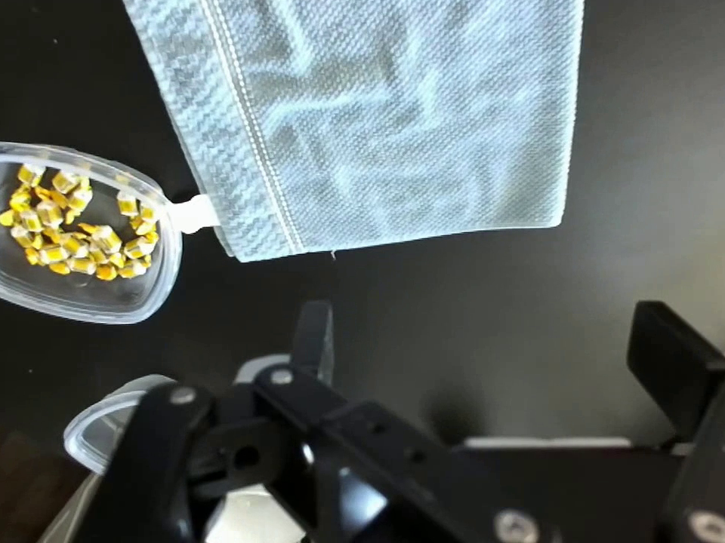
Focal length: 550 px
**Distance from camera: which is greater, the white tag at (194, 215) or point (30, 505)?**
point (30, 505)

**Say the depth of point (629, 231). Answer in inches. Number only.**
22.1

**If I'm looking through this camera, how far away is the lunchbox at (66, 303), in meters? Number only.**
0.533

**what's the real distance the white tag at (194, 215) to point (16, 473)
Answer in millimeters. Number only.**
2002

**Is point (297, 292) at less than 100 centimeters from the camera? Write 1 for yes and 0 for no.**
1

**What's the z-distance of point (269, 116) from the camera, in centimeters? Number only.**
46.3

